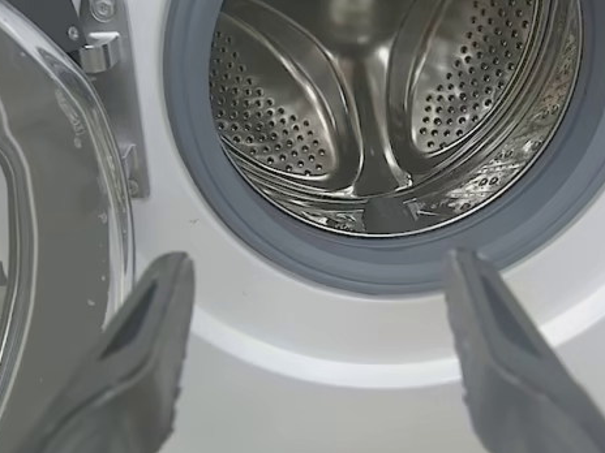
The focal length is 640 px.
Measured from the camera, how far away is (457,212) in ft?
1.76

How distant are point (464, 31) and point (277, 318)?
1.535 feet

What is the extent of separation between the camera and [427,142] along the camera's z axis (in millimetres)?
851

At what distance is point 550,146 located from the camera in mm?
503

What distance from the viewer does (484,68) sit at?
2.637ft

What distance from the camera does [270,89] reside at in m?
0.82

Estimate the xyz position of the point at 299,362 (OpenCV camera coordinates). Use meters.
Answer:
(-0.003, 0.113, 0.534)

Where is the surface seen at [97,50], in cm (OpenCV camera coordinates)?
(-13.0, -11.1, 41.2)

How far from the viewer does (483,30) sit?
786 millimetres

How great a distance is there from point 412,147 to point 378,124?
56 millimetres

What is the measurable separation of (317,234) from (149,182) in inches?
5.60

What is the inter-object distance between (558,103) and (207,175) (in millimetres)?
271

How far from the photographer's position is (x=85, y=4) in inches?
16.09

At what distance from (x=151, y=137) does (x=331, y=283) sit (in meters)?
0.18

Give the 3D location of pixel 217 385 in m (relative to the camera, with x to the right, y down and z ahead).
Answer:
(-0.070, 0.131, 0.531)

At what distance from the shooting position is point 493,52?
79.5 centimetres

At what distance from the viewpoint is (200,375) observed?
1.716 feet
